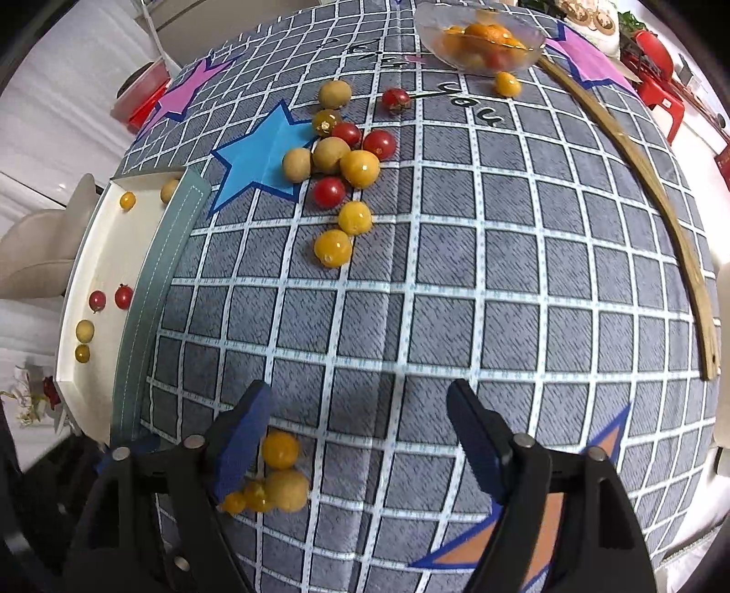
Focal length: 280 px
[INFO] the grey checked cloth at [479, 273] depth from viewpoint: 5.7 inches
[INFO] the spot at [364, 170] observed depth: 6.0 inches
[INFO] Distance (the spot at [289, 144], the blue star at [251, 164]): 1.4 inches
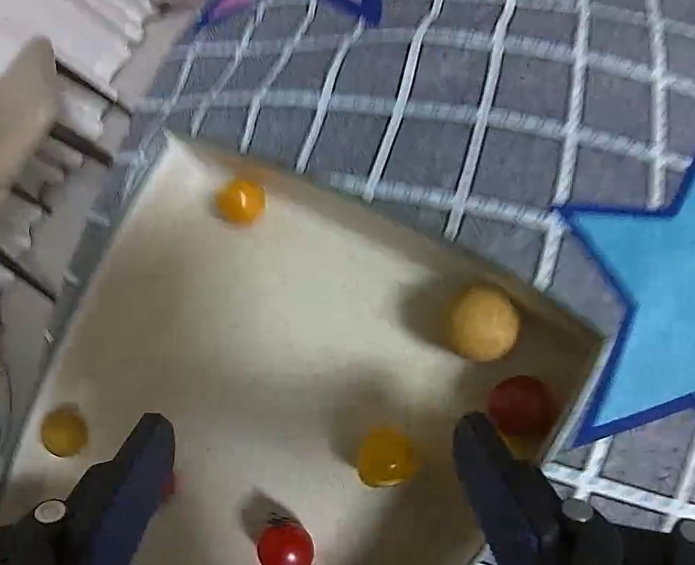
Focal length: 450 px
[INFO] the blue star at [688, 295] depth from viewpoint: 5.1 inches
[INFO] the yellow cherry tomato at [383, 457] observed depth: 5.5 inches
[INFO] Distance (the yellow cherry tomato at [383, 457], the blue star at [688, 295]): 5.0 inches
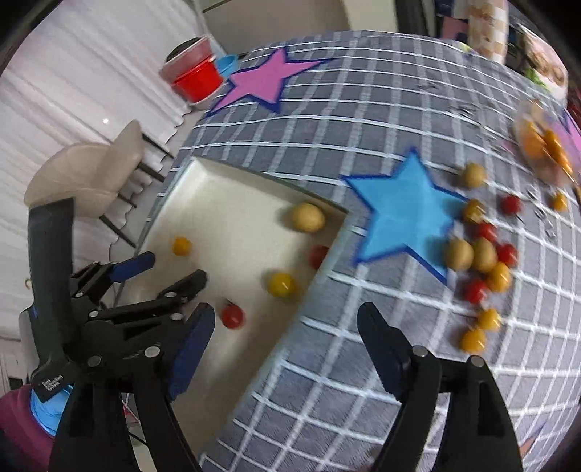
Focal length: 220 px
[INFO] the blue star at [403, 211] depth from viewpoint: 6.8 inches
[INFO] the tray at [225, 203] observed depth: 9.5 inches
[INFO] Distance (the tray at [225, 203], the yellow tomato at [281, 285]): 4.7 inches
